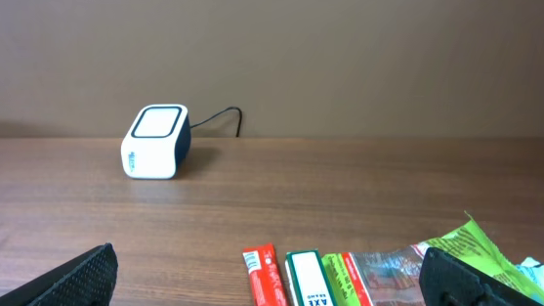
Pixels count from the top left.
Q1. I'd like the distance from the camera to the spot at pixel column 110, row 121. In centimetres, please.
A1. 66.0 centimetres

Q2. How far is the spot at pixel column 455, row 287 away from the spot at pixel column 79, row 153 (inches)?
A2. 26.6 inches

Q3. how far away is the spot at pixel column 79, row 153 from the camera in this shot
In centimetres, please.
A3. 60.7 centimetres

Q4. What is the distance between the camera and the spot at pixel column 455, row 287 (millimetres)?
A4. 79 millimetres

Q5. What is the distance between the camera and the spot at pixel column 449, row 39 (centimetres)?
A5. 53.3 centimetres

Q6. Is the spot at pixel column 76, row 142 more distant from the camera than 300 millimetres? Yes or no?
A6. Yes

